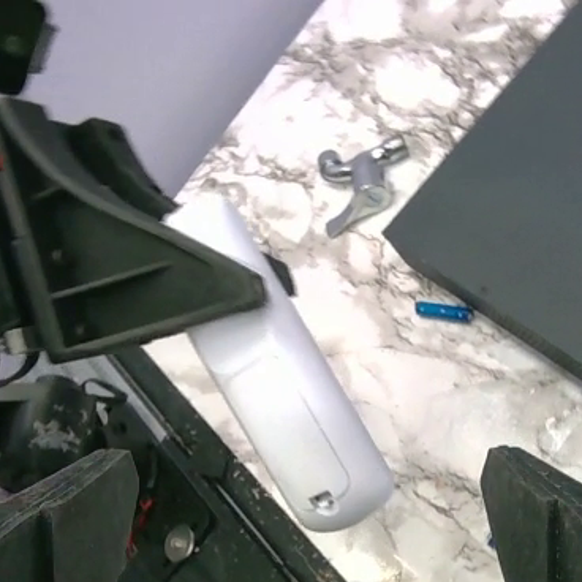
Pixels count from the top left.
* **L/R of the blue battery w.r.t. gripper:** Right
* **the remote offset from the fingertips along pointing direction:** 6.7 centimeters
* **the remote offset left or right of the fingertips:** Left: 0.9 centimeters
